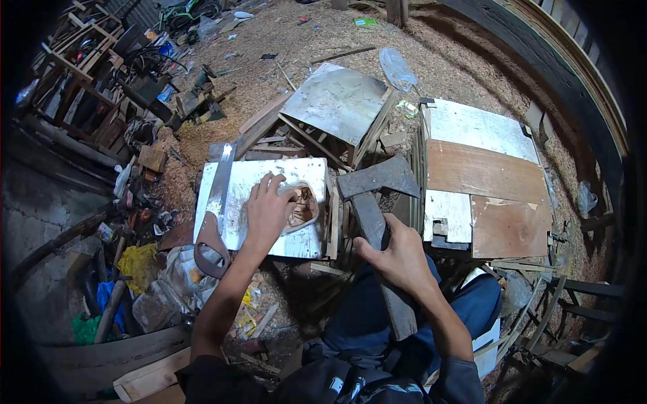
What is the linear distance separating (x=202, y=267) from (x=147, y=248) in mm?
718

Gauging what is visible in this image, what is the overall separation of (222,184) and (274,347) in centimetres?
66.3

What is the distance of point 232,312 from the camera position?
1.030 ft

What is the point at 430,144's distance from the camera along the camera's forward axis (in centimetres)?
40.2

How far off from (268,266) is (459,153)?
2.389 ft

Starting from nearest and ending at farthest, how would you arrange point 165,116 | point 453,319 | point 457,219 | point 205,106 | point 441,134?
point 453,319 < point 457,219 < point 441,134 < point 165,116 < point 205,106

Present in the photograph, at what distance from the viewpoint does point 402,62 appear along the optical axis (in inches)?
34.02

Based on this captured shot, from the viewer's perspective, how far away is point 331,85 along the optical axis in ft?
2.273

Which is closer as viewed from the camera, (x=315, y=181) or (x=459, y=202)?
(x=459, y=202)

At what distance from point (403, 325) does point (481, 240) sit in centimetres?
23.3

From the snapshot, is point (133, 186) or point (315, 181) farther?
point (133, 186)

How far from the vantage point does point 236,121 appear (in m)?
0.952

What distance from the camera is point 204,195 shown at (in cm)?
48.8

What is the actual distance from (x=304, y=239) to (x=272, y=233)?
98mm

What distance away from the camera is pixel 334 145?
2.642 ft

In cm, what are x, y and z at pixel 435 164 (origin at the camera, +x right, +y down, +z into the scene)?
(24.8, -8.0, 38.4)

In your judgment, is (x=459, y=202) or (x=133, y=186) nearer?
(x=459, y=202)

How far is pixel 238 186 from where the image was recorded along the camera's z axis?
0.490 m

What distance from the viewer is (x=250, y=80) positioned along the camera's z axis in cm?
105.5

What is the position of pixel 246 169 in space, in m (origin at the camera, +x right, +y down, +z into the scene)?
(-0.182, -0.083, 0.498)

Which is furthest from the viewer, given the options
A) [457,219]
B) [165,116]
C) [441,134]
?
[165,116]

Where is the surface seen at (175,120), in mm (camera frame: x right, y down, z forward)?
(-728, -417, 812)

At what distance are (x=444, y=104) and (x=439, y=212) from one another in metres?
0.306
